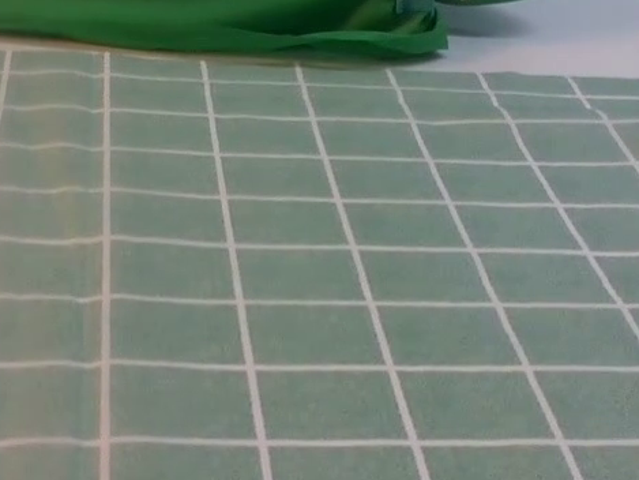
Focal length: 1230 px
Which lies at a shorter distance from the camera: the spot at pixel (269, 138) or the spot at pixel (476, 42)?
spot at pixel (269, 138)
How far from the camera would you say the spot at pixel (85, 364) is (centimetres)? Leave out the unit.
40.6
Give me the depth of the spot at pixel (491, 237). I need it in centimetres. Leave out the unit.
52.0
